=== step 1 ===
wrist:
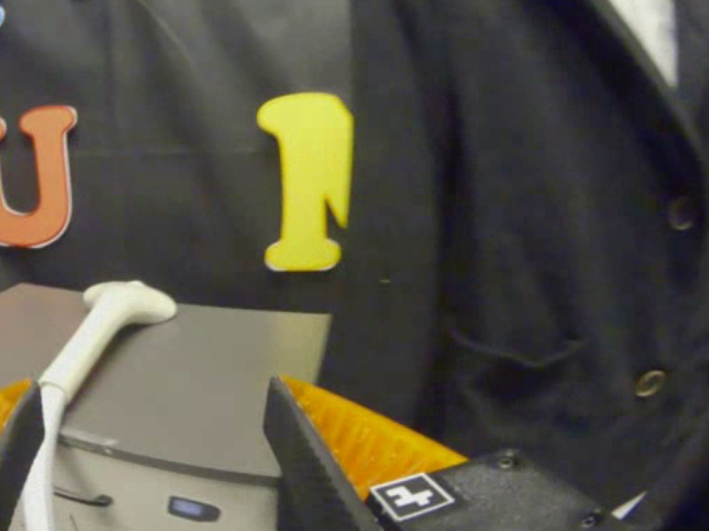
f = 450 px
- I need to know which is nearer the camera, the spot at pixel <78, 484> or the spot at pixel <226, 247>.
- The spot at pixel <78, 484>
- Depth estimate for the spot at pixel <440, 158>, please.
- 10.6 in
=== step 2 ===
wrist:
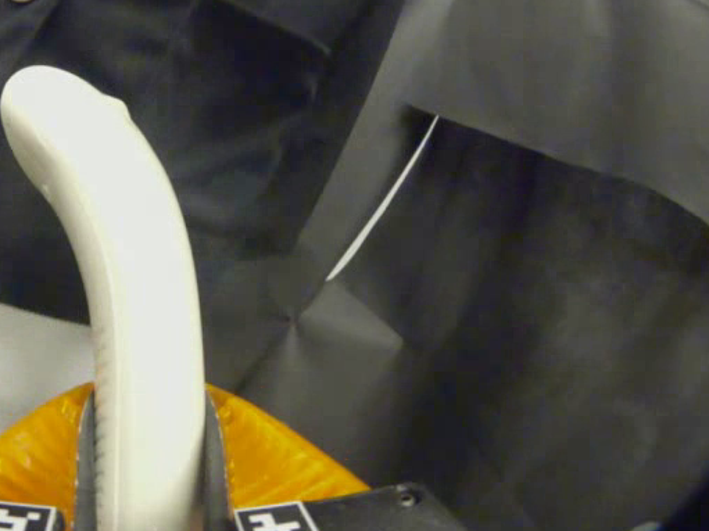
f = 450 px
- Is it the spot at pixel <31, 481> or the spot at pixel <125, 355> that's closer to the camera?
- The spot at pixel <31, 481>
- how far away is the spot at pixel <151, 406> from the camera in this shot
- 3.8 in
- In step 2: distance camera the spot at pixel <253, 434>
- 4.4 in
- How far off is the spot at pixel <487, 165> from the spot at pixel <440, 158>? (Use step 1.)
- 1.3 in
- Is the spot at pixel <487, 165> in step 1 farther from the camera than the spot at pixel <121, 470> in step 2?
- Yep
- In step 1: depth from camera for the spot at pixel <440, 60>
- 9.9 in
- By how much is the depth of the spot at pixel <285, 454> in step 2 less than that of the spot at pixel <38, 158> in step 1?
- 20.0 in
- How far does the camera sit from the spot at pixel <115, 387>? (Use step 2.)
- 3.8 in
